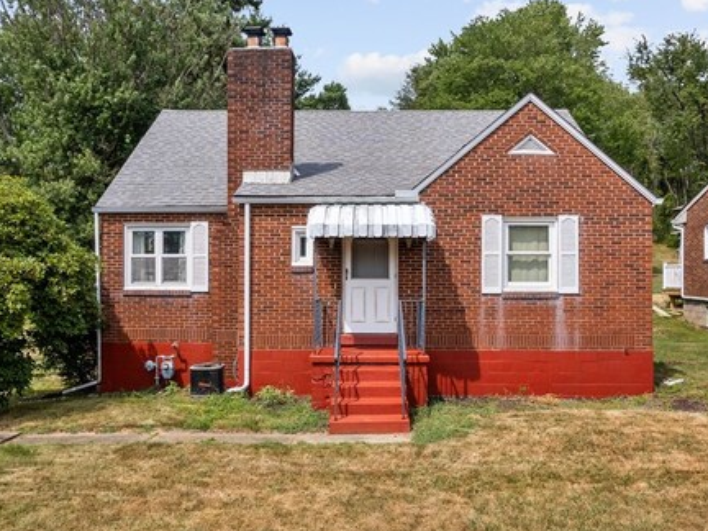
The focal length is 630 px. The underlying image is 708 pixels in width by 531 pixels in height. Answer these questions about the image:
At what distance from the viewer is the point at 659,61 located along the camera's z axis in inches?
2016

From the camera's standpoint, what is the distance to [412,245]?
1265cm

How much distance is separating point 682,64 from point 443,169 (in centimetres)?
4689

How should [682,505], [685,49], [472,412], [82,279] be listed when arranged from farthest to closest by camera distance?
[685,49], [82,279], [472,412], [682,505]

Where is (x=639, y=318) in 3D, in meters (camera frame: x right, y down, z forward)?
(5.69, 1.07, 12.41)

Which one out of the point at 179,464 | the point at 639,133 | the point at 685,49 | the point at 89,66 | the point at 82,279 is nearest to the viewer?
the point at 179,464

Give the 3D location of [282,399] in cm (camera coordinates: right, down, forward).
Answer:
(-141, 264, 1229)

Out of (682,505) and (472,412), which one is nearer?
(682,505)

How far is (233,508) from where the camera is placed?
7024 mm

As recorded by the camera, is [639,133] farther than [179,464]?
Yes

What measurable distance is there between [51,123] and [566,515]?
21872mm

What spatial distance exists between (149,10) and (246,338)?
1946 cm

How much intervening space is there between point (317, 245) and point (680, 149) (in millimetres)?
45191

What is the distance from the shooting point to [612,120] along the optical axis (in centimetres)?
3742

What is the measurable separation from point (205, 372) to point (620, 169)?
9389 millimetres

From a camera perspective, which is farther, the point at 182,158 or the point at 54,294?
the point at 182,158

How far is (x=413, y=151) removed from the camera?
15.5 metres

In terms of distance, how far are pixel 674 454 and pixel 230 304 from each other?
923 cm

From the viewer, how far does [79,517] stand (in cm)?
684

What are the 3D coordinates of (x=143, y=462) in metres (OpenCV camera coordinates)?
(-2.94, 2.76, 8.67)

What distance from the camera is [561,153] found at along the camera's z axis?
1252 cm

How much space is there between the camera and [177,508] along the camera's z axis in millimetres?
7021

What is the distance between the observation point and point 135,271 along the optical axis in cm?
1452
